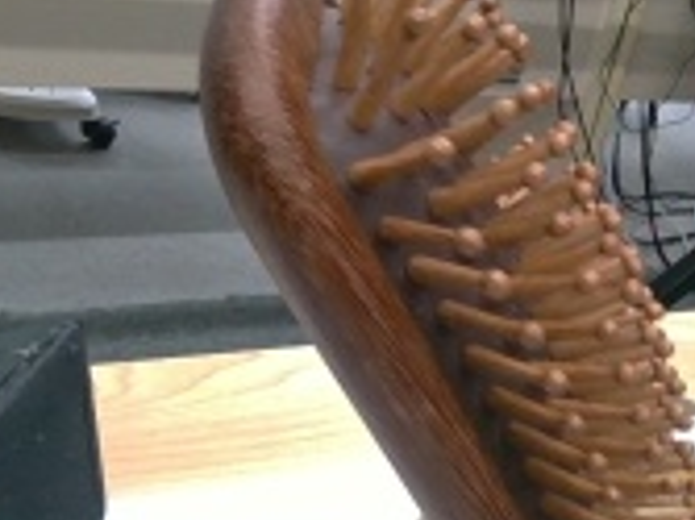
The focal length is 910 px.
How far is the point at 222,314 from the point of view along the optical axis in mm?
1439

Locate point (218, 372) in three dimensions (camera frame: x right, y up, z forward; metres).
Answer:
(-0.054, -0.049, 0.395)

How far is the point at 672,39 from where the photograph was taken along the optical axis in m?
1.503

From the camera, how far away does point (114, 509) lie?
0.305 meters

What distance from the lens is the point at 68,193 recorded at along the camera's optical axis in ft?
5.489

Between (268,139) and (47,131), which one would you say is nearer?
(268,139)

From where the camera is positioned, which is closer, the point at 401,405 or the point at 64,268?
the point at 401,405

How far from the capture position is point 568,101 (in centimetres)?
151.8

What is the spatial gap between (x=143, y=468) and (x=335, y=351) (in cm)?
25.5

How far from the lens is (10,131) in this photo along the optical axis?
6.035 feet

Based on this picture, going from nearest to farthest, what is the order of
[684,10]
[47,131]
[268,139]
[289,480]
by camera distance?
[268,139] → [289,480] → [684,10] → [47,131]

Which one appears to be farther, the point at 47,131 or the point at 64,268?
the point at 47,131

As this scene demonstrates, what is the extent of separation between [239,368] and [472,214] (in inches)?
12.12

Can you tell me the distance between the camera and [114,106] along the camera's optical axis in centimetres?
198.8

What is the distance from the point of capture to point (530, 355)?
0.106 m

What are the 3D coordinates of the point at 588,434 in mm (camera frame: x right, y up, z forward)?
(32, -23, 114)

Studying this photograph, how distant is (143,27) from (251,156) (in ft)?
4.153

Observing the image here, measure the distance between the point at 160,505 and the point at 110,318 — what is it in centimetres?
112.1

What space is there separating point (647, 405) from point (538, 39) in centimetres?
139.0

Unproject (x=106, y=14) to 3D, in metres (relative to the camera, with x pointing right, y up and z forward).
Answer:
(-0.321, 0.330, 1.267)

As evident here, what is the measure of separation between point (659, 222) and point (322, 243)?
1802 mm

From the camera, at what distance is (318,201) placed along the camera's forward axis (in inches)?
3.67

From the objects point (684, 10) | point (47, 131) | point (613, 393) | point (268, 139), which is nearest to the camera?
point (268, 139)
